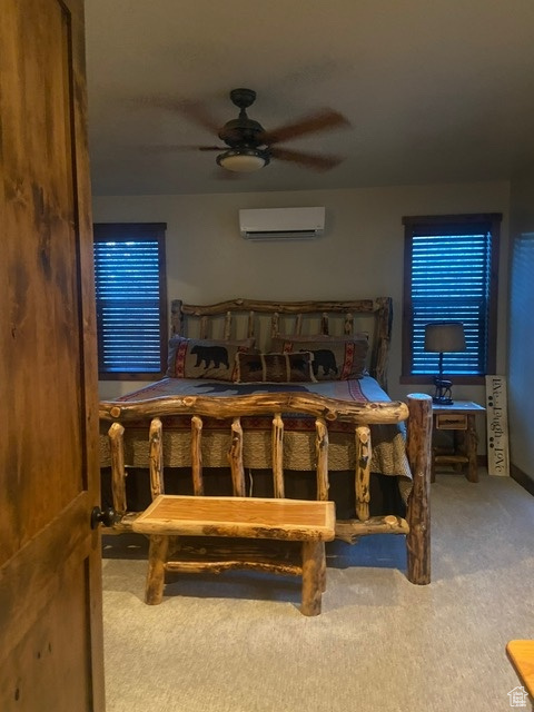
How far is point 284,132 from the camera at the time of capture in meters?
2.82

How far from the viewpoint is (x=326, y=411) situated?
2.32 metres

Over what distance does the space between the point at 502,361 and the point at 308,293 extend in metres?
1.85

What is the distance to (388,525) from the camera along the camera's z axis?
240cm

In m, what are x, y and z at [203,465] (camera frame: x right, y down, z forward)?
(-0.33, 0.57, 2.54)

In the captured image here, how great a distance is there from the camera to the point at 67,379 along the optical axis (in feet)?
3.49

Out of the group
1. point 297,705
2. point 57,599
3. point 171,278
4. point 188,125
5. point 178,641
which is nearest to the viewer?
point 57,599

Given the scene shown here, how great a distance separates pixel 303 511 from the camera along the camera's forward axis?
2254 mm

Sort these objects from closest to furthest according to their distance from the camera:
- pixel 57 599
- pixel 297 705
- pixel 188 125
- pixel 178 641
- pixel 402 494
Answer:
pixel 57 599, pixel 297 705, pixel 178 641, pixel 402 494, pixel 188 125

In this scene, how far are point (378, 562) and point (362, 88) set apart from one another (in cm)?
252

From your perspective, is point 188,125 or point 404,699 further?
point 188,125

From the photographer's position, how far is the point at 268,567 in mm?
2293

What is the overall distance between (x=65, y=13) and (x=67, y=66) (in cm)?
11

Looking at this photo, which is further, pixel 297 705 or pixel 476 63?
pixel 476 63

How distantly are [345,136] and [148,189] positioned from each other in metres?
2.07

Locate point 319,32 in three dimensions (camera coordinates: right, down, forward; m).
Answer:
(0.22, -1.32, 2.00)

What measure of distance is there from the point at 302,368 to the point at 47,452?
297 cm

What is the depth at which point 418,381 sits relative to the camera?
4.50 meters

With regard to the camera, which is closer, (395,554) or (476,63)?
(476,63)

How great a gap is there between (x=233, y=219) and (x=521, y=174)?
2.47 m

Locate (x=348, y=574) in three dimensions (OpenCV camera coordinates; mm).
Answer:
(432, 1156, 2584)

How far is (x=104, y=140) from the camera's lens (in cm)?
318

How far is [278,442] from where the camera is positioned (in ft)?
7.78
